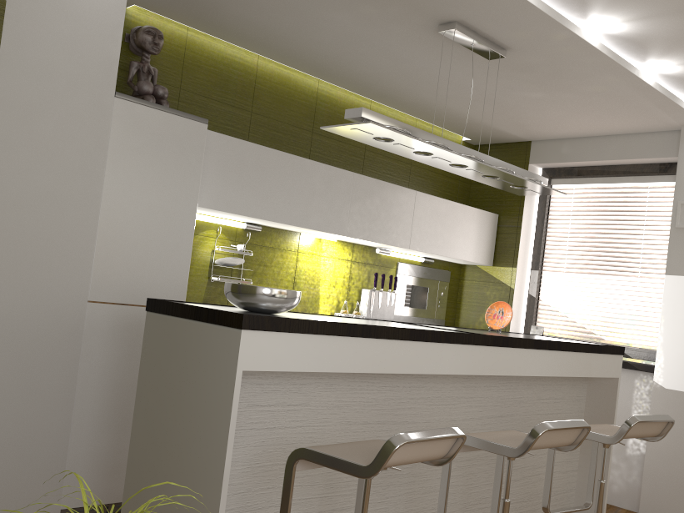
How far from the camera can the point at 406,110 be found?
5.54 m

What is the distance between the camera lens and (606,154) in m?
5.50

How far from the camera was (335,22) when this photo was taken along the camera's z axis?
395 cm

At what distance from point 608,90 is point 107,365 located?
10.7ft

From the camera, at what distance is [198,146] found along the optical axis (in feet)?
13.0

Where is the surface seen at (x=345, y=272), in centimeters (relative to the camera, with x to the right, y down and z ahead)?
(2, 12, 539)

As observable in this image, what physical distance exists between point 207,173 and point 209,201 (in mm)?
153

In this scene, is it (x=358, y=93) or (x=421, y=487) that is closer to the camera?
(x=421, y=487)

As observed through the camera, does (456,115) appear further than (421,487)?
Yes

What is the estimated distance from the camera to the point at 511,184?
423 cm

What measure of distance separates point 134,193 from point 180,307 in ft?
3.61

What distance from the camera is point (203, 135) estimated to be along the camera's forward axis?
3.98m

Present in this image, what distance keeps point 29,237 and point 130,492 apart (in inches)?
49.1

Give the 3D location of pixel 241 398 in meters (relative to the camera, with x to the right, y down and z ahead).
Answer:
(-0.38, 0.54, 2.81)

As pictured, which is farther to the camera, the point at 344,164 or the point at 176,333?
the point at 344,164

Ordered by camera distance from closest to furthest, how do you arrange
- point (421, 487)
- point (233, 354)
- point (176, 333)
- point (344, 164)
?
point (233, 354) → point (176, 333) → point (421, 487) → point (344, 164)

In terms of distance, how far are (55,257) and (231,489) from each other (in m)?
1.42

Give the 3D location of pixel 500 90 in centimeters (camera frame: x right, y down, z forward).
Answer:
(102, -106, 475)

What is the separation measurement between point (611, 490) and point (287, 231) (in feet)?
9.58

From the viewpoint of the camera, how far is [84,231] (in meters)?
3.55

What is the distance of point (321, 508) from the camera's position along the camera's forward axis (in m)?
3.12

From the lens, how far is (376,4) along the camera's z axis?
364 centimetres

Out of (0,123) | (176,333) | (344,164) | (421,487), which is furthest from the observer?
(344,164)
